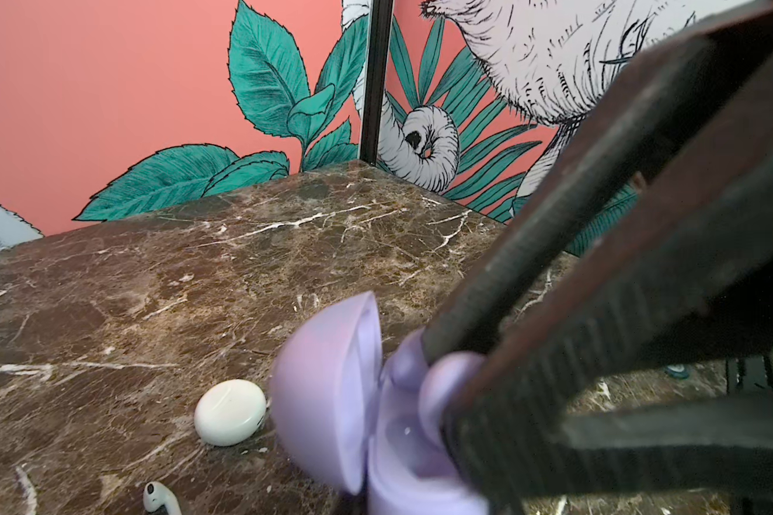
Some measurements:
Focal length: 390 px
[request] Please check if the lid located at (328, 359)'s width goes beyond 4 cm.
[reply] No.
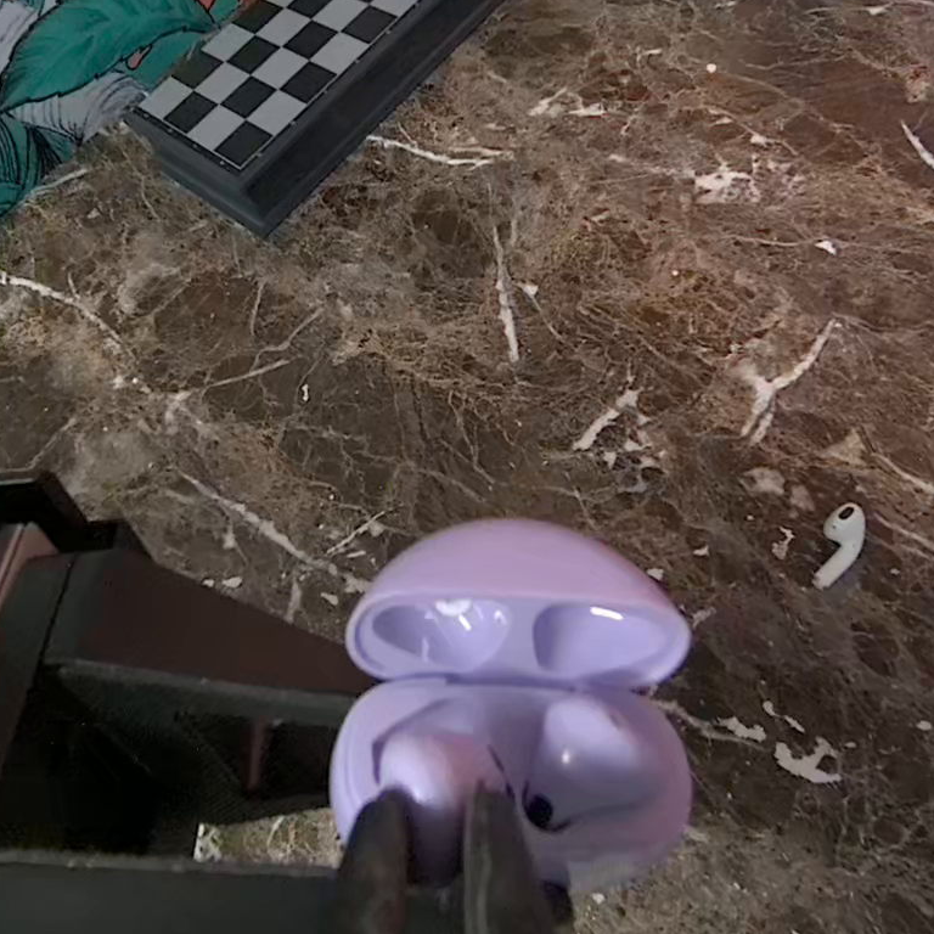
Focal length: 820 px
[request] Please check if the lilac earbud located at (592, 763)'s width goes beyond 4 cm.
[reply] No.
